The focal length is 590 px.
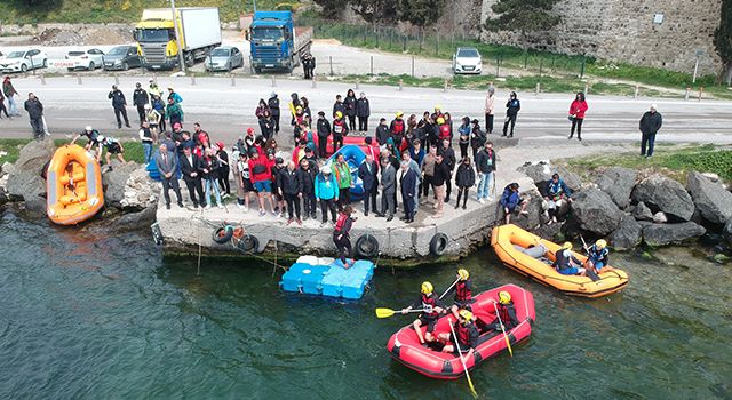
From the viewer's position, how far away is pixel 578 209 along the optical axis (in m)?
16.6

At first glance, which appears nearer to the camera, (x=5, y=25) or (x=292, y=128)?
(x=292, y=128)

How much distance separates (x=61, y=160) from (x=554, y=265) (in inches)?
595

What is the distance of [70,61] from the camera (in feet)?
122

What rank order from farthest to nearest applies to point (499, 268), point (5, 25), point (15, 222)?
point (5, 25) → point (15, 222) → point (499, 268)

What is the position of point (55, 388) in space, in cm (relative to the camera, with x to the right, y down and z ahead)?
(-598, 362, 1138)

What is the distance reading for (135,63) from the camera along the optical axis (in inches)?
1474

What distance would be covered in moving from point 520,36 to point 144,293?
38.8 meters

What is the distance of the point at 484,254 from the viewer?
53.7ft

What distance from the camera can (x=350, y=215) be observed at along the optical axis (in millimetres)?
14828

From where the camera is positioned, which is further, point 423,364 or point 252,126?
point 252,126

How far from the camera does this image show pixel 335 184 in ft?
48.3

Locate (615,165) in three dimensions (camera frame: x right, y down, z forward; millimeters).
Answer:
(7931, -1107, 18750)

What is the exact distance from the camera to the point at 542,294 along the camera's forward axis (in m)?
14.4

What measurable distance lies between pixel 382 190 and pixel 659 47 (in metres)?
31.0

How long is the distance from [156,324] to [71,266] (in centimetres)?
402

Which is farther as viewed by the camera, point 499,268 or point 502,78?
point 502,78

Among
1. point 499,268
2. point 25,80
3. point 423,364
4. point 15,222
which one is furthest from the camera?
point 25,80

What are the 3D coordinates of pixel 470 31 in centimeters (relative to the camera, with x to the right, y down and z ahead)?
(942, -1519, 5319)

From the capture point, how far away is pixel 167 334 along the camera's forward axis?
42.7 feet

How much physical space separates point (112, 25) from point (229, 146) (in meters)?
46.3

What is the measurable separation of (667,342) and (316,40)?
4477 cm

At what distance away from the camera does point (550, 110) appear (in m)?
26.4
